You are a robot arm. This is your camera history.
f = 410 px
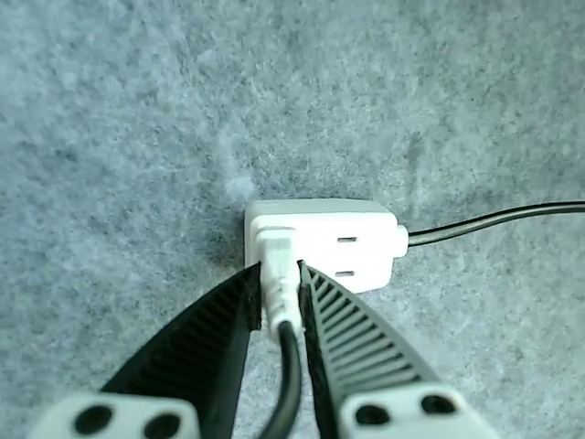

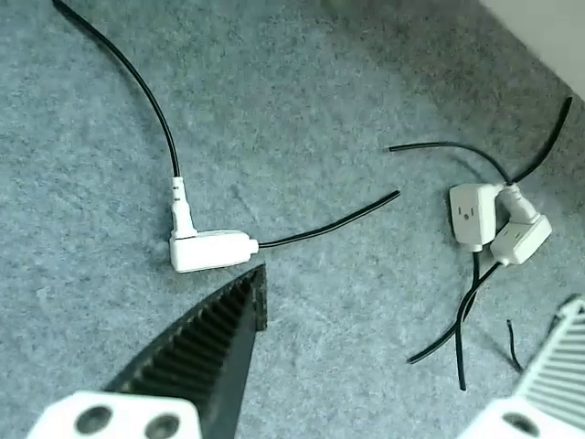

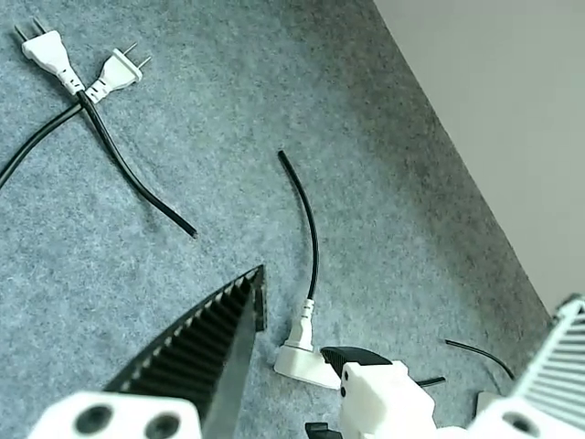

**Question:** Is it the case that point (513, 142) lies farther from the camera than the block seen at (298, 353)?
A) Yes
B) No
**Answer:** A

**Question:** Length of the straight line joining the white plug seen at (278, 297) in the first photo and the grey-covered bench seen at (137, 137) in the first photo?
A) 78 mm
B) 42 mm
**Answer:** A

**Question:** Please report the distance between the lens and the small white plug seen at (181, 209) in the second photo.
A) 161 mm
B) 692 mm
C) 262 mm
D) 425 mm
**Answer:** C

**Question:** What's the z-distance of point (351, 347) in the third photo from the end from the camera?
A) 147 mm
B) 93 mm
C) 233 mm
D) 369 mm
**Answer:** B

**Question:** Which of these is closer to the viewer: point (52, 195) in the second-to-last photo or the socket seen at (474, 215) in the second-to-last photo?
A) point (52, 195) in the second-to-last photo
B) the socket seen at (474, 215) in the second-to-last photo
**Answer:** A

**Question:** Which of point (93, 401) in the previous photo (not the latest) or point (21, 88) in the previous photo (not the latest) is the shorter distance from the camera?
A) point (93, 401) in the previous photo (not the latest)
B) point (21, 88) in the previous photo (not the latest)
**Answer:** A

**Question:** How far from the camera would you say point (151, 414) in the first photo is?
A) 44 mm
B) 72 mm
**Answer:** B

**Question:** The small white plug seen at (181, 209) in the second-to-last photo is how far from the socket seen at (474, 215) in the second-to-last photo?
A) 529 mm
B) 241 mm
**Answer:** B

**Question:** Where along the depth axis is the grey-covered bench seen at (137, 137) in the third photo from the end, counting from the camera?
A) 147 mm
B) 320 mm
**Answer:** A

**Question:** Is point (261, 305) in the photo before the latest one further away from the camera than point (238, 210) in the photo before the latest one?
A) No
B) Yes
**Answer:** A

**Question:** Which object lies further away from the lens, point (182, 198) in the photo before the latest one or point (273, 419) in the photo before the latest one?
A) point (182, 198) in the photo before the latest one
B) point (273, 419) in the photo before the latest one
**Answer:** B

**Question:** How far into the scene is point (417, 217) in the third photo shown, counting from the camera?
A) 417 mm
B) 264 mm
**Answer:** A

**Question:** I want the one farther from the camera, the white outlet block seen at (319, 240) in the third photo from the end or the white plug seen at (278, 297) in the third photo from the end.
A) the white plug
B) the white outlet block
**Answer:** B

